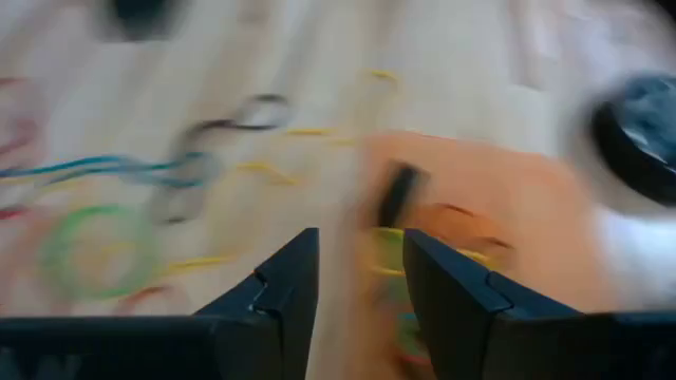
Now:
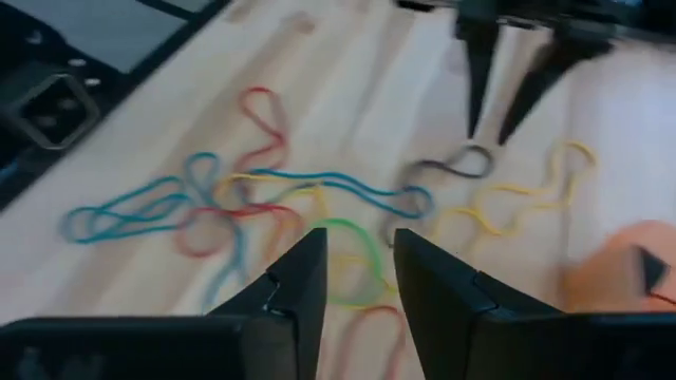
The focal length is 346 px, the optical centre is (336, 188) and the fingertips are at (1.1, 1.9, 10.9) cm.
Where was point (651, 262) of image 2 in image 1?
[407, 174]
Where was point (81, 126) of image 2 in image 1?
out of view
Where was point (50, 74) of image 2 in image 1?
out of view
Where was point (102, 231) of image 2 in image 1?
out of view
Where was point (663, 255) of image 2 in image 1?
[422, 165]
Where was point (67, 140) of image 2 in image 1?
out of view
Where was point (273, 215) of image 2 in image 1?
[19, 219]
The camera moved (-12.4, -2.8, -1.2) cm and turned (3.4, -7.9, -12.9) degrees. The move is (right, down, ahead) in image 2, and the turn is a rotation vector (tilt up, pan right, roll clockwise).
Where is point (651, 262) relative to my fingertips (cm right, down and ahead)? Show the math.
Match in image 1: (407, 174)
Lens distortion: small
Corrected for the turn = (407, 174) rotated by (-3.4, 7.9, 12.9) degrees = (457, 217)
Parallax in x = 457 - 651 = -194 px
Pixels from centre = 457 - 336 = 121 px
Depth = (focal length · move right - pixels from centre · move ahead) / parallax = (346 · (-12.4) - 121 · (-1.2)) / (-194) = (-4290.4 - (-145.2)) / (-194) = -4145.2 / (-194) = 21.4 cm
Right of the camera ≈ 19.8 cm
Down from the camera ≈ 4.7 cm
Offset = (right, down, depth) - fingertips = (19.8, 4.7, 21.4) - (1.1, 1.9, 10.9) = (18.7, 2.8, 10.5) cm
Between the fingers? no
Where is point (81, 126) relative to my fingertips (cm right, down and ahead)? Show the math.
Match in image 1: out of view, so can't triangulate
Estimated depth ≈ 25.6 cm
Right of the camera ≈ -19.1 cm
Down from the camera ≈ -4.6 cm
Offset = (right, down, depth) - fingertips = (-19.1, -4.6, 25.6) - (1.1, 1.9, 10.9) = (-20.2, -6.5, 14.7) cm
Between the fingers? no
